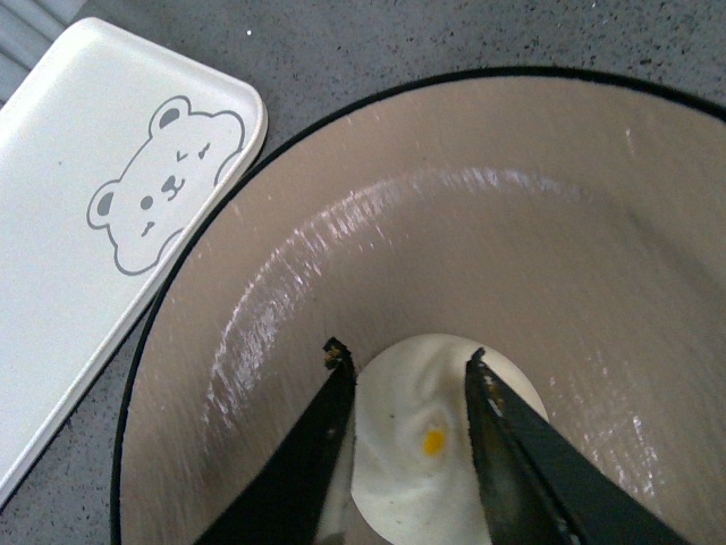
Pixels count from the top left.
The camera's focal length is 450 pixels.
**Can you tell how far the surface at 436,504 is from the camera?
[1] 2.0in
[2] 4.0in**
[2] 4.0in

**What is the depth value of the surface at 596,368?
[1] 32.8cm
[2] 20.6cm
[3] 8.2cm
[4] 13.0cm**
[4] 13.0cm

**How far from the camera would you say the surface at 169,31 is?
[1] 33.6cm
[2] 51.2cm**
[1] 33.6cm

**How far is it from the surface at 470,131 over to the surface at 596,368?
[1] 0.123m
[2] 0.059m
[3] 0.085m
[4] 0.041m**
[3] 0.085m

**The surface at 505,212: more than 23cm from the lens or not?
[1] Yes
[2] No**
[2] No

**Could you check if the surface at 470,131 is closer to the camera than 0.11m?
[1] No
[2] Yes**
[1] No

